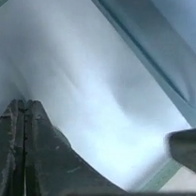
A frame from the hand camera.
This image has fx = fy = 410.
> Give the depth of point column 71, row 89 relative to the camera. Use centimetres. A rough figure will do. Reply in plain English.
Approximately 16 cm.
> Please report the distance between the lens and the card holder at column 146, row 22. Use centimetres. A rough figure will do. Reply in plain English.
I'd estimate 17 cm.
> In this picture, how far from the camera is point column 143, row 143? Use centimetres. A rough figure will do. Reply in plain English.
The camera is 18 cm from point column 143, row 143.
